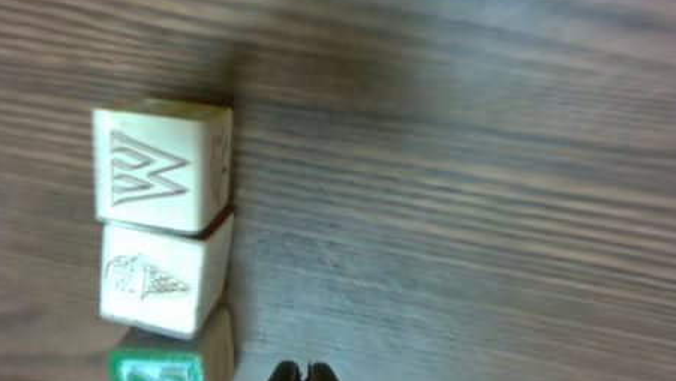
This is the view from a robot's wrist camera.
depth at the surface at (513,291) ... 155mm
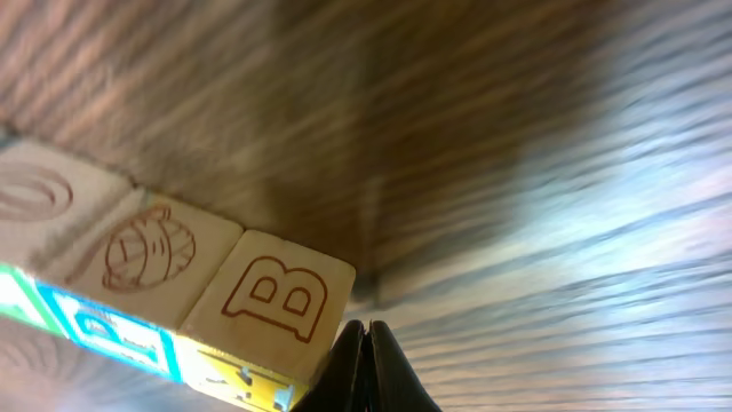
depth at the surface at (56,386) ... 274mm
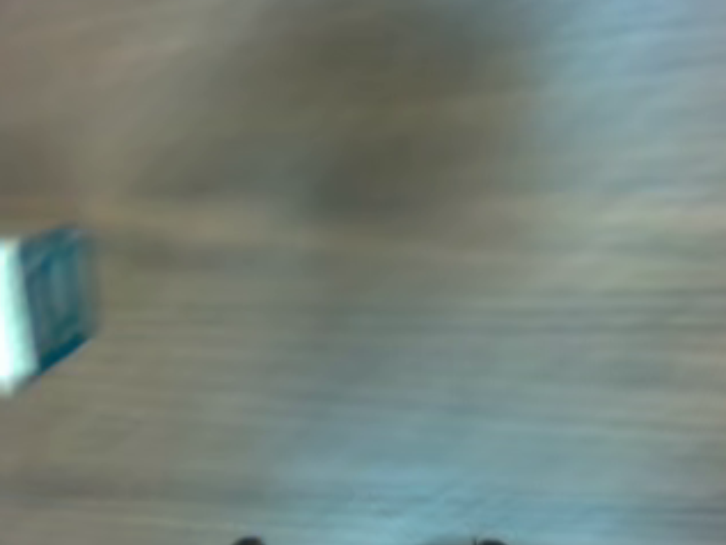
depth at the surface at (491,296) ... 168mm
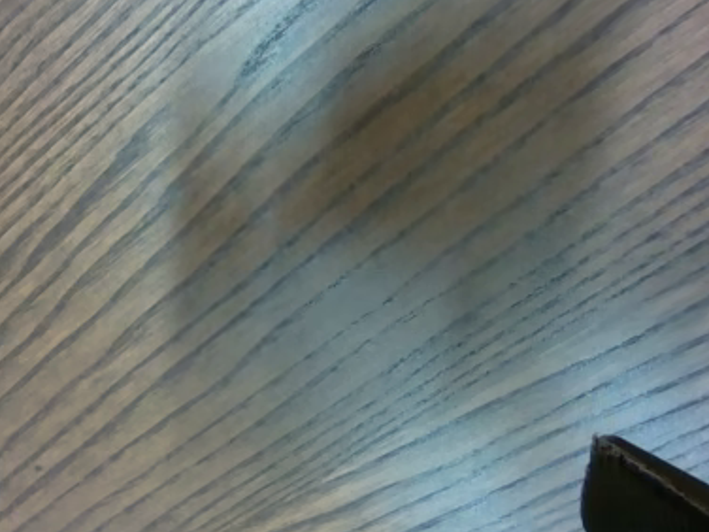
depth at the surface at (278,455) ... 196mm
